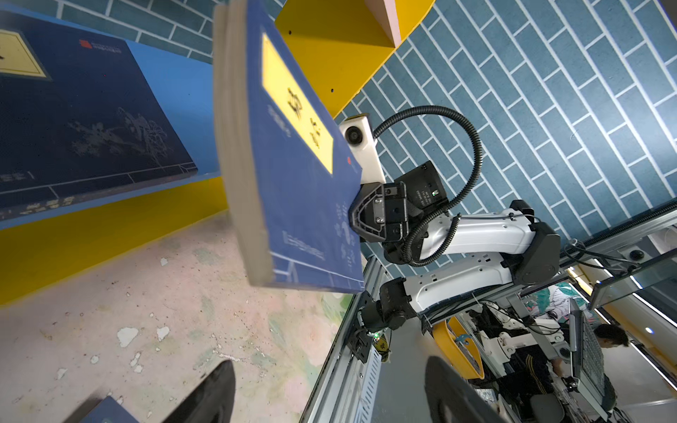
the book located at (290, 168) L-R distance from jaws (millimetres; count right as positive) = -17
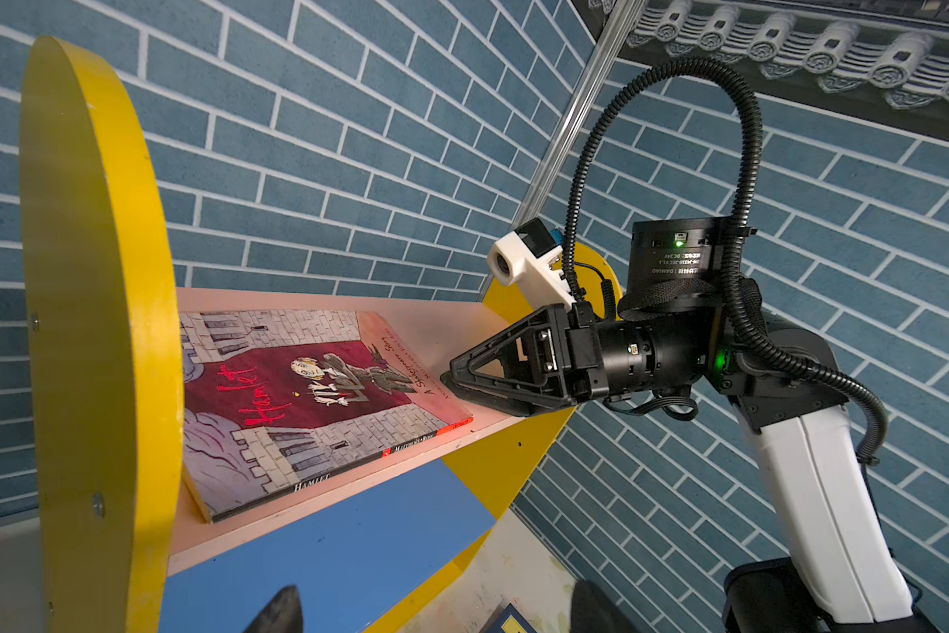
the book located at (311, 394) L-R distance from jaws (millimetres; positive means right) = -74
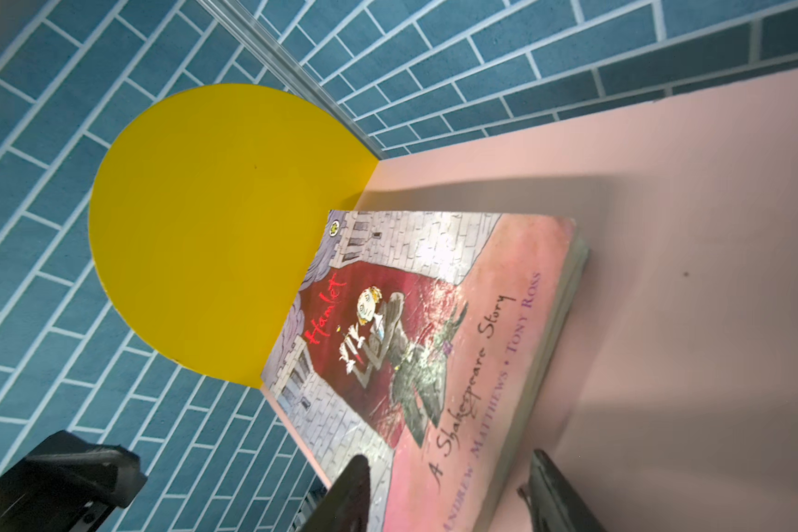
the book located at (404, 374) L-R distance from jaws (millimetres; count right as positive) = -16
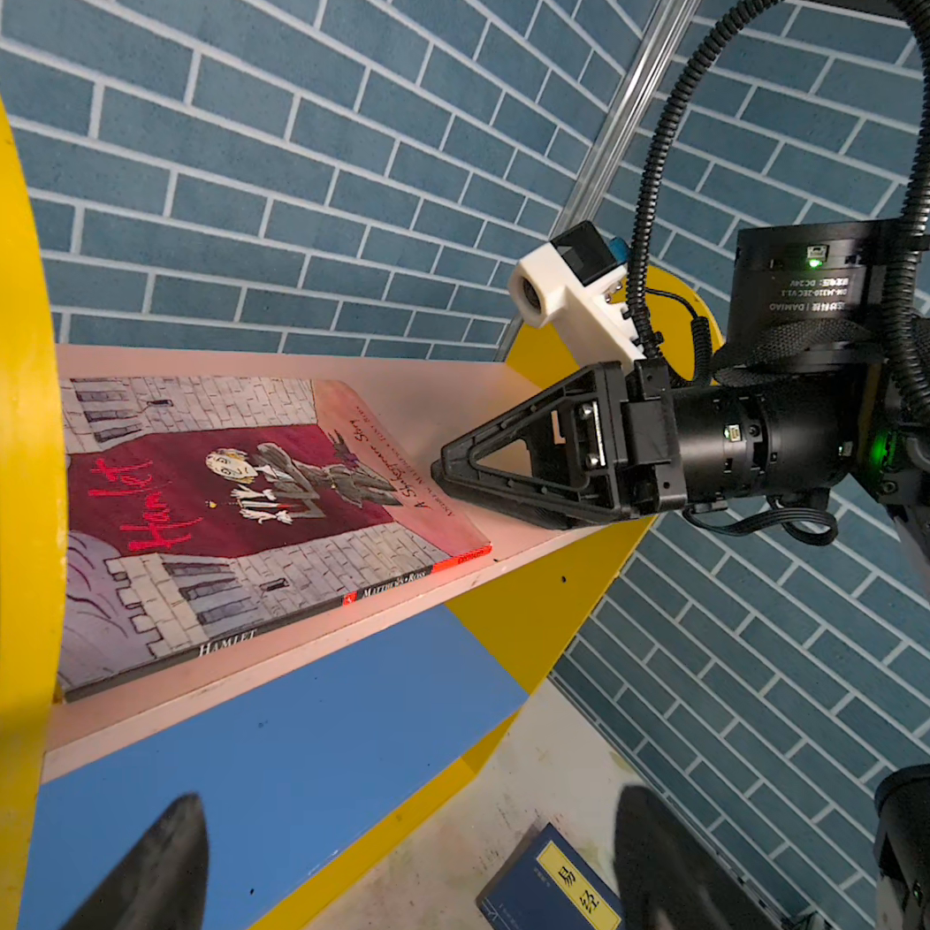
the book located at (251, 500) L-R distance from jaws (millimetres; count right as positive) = -63
